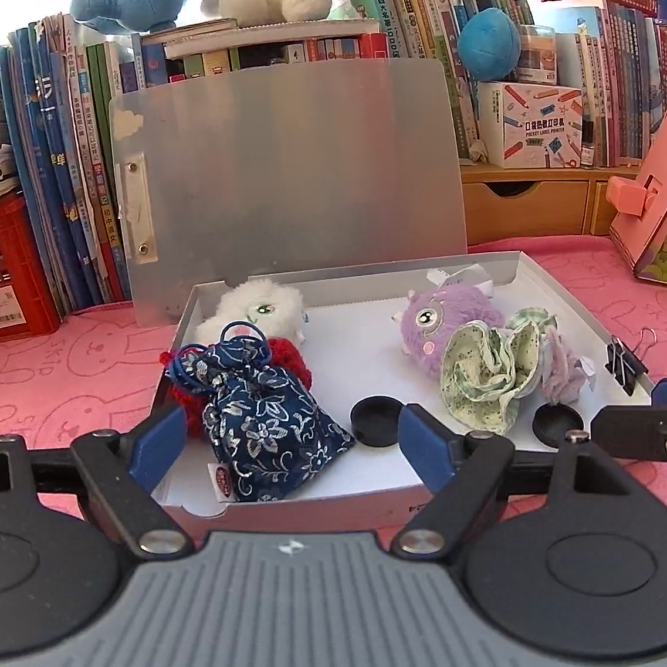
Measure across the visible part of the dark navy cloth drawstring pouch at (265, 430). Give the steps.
Physical size ≈ 9.1 cm
Edges: (196, 345), (306, 481)
Size in the image = sqrt((306 - 196)^2 + (481 - 345)^2) = 175 px
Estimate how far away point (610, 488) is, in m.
0.069
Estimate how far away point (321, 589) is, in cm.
5.1
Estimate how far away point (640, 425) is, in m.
0.118
